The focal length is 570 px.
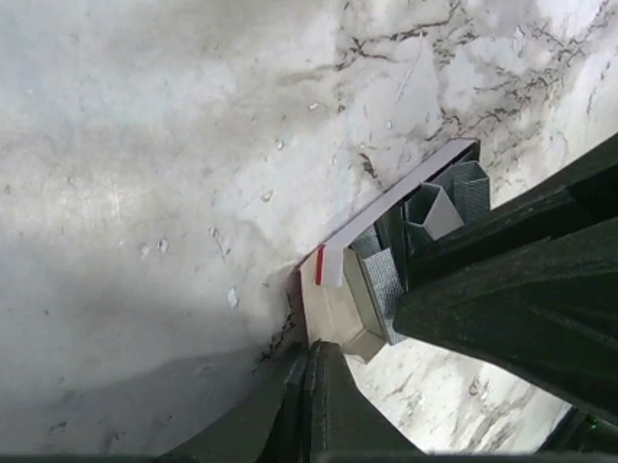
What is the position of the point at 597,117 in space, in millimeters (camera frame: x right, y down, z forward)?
(150, -59, 292)

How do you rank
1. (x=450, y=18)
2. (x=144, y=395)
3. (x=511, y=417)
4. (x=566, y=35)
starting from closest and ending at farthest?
(x=144, y=395)
(x=450, y=18)
(x=566, y=35)
(x=511, y=417)

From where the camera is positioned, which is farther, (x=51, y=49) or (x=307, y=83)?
(x=307, y=83)

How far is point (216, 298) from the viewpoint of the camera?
12.3cm

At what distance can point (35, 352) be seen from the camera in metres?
0.095

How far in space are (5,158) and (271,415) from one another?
0.056m

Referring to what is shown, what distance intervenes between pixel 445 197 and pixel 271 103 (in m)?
0.065

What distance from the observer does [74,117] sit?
0.092m

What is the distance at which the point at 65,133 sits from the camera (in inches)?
3.60

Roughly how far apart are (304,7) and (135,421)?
0.092 m

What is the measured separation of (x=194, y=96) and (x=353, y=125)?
0.049m

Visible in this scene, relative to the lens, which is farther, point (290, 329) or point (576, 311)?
point (290, 329)

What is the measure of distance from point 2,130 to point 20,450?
5.4 cm

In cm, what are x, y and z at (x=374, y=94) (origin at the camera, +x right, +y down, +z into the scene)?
(1.7, -3.4, 14.7)

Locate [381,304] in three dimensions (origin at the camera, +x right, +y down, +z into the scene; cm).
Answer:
(1.9, 2.0, 15.0)

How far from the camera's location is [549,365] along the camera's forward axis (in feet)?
0.449

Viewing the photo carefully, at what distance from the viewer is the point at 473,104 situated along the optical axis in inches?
7.40

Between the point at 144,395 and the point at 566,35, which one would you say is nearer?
the point at 144,395

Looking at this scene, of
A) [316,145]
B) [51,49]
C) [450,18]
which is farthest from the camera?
[450,18]

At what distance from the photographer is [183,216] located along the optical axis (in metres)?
0.112

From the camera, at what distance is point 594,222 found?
0.128 meters

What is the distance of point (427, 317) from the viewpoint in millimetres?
141

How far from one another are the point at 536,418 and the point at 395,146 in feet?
0.937
